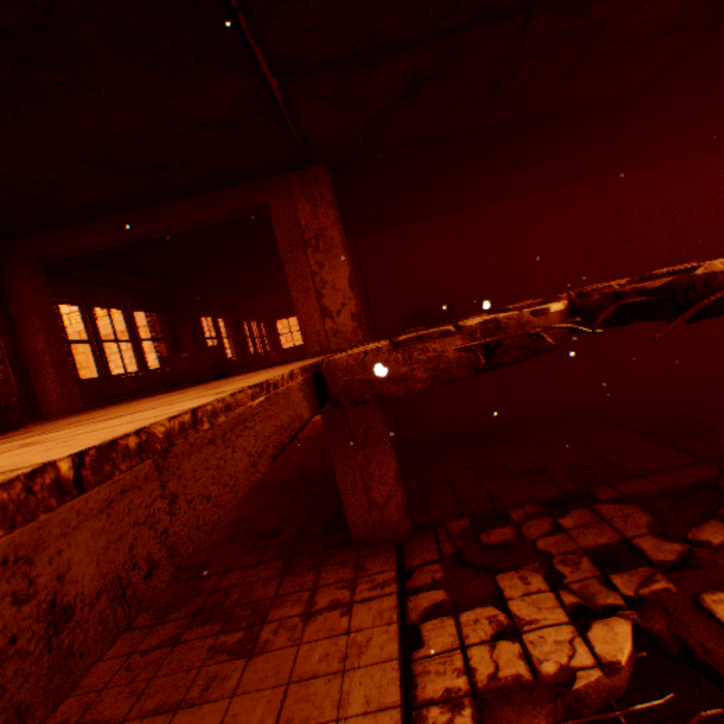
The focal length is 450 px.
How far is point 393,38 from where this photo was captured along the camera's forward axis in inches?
160

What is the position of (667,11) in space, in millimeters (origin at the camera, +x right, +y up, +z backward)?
(3227, 3684, -4545)

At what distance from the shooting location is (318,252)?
664 centimetres

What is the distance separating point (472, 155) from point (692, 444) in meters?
6.25

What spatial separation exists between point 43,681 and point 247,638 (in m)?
5.42

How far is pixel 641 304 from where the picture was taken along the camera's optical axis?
331 cm

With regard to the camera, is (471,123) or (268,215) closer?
(471,123)

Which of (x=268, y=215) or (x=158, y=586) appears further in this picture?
(x=268, y=215)

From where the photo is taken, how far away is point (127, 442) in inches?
40.2

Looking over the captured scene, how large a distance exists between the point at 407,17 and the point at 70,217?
17.3 feet

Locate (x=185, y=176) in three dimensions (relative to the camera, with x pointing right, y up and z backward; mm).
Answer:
(-2249, 2392, -5979)

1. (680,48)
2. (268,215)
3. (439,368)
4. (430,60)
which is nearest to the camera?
(439,368)

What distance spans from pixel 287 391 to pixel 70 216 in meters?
5.79

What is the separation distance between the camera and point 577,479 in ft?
23.5

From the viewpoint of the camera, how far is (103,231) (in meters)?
6.81

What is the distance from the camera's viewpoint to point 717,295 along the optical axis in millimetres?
2395

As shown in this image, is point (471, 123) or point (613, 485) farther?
point (613, 485)

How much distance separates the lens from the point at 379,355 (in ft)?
10.5

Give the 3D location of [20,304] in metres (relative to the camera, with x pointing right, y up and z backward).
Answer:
(-5.00, 0.84, -6.96)

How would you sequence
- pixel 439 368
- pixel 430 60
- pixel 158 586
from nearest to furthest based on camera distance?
pixel 158 586, pixel 439 368, pixel 430 60

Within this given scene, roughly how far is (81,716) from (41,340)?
4920mm

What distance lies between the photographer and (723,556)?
4.55 m

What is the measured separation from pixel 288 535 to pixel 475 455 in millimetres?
4307
